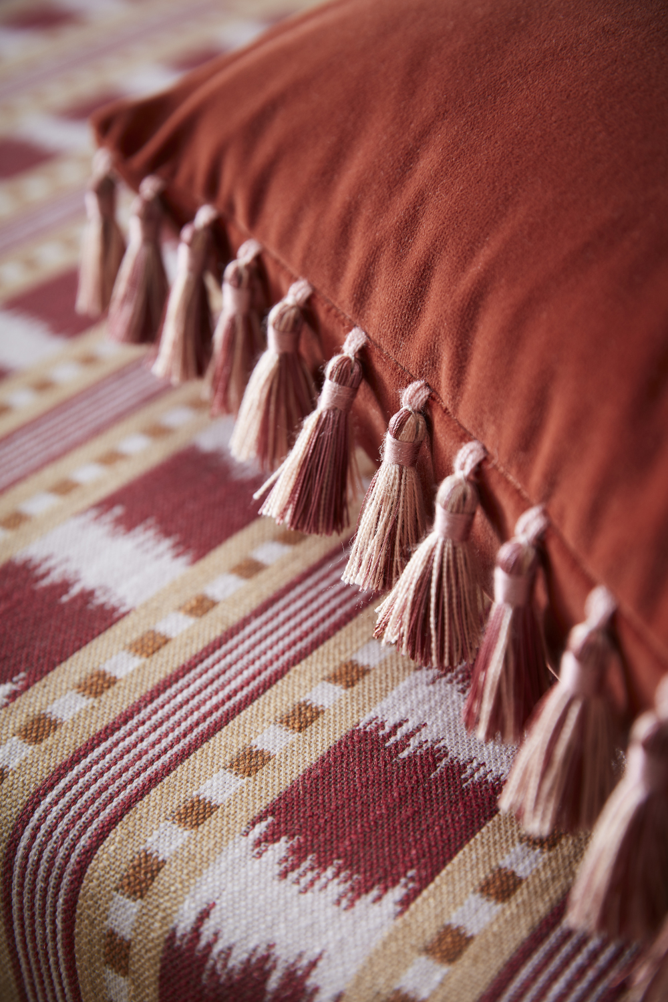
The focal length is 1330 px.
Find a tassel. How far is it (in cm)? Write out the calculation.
Position in the image: (569, 737)
Edges: (545, 835), (605, 588)
Span in the image = √((605 − 545)² + (835 − 588)²) = 254 px
Real span ≈ 5.2 cm
Depth = focal length × real span / span in the image = 1330 × 5.2 / 254 = 27.2 cm
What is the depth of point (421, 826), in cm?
31.0
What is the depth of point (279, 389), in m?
0.350
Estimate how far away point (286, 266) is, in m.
0.349
